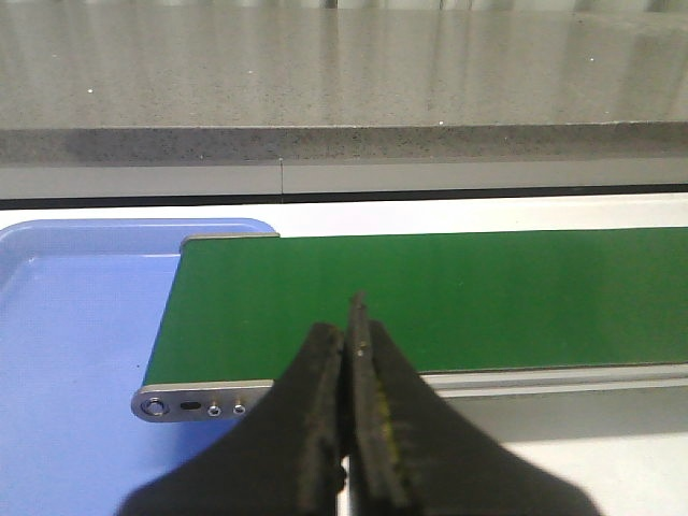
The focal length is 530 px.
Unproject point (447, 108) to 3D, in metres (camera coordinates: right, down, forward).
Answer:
(0.124, -0.151, 0.635)

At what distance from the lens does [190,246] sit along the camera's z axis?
42.0 cm

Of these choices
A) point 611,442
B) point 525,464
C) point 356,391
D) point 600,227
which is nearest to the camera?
point 525,464

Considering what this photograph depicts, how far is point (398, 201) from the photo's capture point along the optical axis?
0.627m

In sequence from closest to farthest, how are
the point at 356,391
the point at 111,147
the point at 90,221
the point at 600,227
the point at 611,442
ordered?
the point at 356,391
the point at 611,442
the point at 90,221
the point at 111,147
the point at 600,227

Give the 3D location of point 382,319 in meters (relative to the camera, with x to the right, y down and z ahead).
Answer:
(0.025, 0.058, 0.356)

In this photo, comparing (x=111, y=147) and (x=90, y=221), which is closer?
(x=90, y=221)

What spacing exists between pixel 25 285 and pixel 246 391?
0.289 meters

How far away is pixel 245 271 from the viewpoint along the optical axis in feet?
1.308

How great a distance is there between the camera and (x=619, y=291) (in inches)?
15.32

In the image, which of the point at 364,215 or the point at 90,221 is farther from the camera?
the point at 364,215

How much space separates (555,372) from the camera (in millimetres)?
325

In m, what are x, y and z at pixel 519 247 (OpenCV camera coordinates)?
(0.143, 0.011, 0.433)

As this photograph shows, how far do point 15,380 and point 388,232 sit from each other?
1.175 ft

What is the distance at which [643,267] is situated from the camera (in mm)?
419

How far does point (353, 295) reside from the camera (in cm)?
37.6

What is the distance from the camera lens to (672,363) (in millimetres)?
332

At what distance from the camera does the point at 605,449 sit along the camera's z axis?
35.6 centimetres

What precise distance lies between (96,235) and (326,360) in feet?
1.541

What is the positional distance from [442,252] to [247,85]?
1.232 ft

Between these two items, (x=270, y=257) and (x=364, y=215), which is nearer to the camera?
(x=270, y=257)

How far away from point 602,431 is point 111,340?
1.220ft

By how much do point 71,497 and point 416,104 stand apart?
51.3cm
